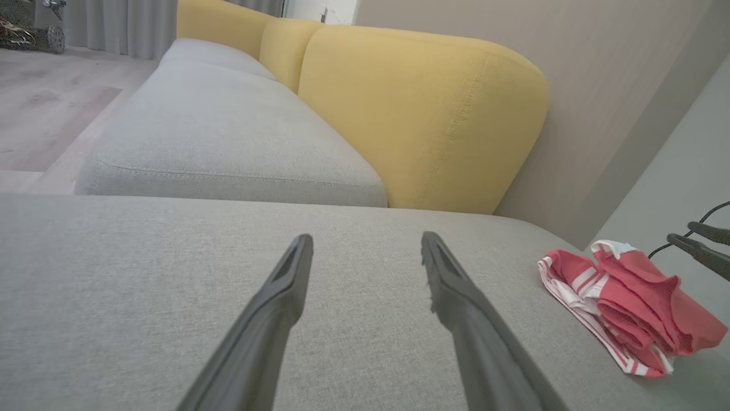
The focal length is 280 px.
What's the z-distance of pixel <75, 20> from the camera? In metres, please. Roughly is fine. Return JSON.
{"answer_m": 2.28}
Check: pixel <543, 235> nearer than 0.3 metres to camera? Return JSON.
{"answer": false}
